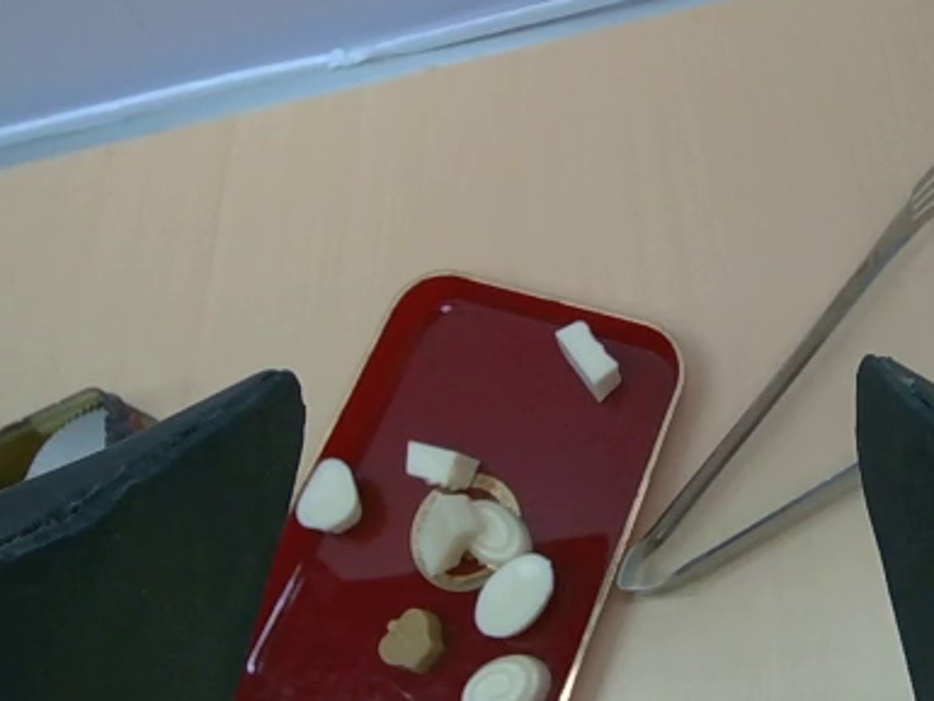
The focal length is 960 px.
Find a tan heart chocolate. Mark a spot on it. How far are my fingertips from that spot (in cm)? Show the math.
Where the fingertips would meet: at (574, 388), depth ~ 14.9 cm
Tan heart chocolate: at (413, 643), depth ~ 41.8 cm
Ahead = object depth - fingertip depth = 41.8 - 14.9 = 26.9 cm
Right of the fingertips ~ -8.0 cm
Down from the fingertips ~ 14.7 cm
Distance = sqrt(ahead**2 + right**2 + down**2) = sqrt(26.9**2 + (-8.0)**2 + 14.7**2) = 31.7 cm
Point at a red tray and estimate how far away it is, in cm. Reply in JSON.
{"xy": [467, 372], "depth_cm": 49.8}
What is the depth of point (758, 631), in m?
0.401
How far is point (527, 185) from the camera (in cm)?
55.2
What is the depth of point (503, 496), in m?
0.457
